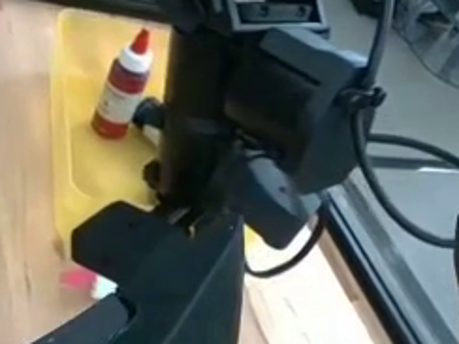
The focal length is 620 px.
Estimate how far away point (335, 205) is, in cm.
66.2
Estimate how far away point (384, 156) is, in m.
2.620
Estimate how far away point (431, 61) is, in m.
3.700
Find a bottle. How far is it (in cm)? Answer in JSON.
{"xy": [126, 79], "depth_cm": 54.0}
